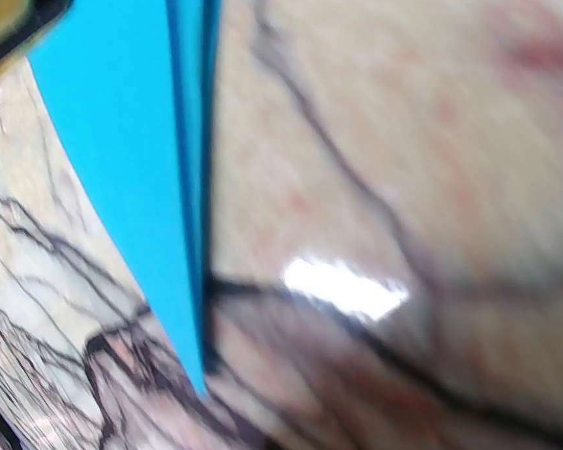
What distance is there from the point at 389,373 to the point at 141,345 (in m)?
0.06

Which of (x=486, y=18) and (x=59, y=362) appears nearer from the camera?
(x=486, y=18)

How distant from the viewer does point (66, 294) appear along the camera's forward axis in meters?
0.12

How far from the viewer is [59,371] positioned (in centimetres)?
14.6

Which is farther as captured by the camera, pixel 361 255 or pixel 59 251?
pixel 59 251

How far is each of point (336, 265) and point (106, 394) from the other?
0.328 feet

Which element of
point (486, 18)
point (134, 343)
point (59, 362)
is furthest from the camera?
point (59, 362)

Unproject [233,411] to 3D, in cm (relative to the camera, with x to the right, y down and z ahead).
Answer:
(-1.0, 3.9, 8.6)

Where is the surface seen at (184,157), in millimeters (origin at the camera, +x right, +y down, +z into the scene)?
(-16, -11, 71)

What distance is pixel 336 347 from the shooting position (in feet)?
0.22

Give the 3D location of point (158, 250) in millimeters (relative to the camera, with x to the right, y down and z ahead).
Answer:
(-23, 5, 81)

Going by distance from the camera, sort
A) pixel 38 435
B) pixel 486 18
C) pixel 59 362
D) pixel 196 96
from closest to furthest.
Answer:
1. pixel 486 18
2. pixel 196 96
3. pixel 59 362
4. pixel 38 435

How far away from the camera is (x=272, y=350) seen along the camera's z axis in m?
0.07

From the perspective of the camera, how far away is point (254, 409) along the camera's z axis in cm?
8.2

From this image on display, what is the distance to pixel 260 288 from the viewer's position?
0.07 metres

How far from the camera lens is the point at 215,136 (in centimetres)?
6.9

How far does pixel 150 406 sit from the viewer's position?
0.11 m

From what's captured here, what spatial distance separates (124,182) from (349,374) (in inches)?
2.17

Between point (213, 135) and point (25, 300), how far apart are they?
0.12 meters

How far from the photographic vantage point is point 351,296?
6.2 centimetres

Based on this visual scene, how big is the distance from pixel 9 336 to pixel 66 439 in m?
0.06

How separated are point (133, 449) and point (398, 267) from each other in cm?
11.7

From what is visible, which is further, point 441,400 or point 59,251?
point 59,251
